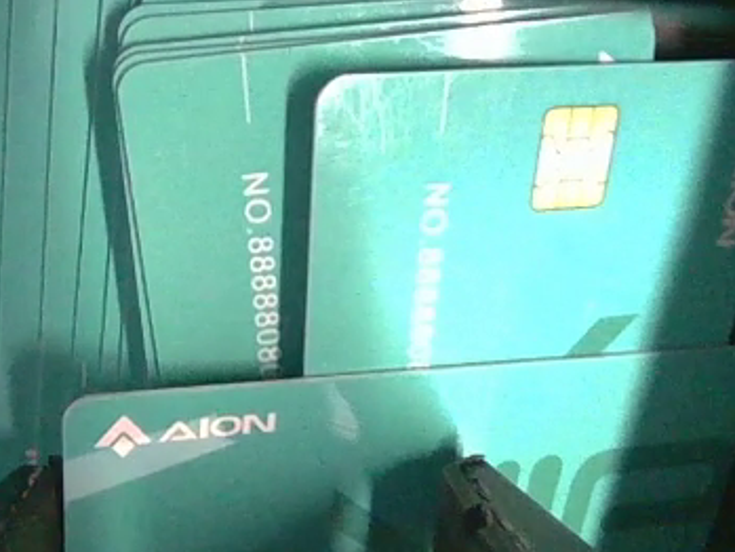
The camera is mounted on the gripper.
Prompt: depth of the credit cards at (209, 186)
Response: The camera is 3.0 inches from the credit cards at (209, 186).

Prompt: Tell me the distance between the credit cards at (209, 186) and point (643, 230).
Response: My estimate is 1.7 inches.

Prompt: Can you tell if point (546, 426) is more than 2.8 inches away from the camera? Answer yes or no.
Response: Yes

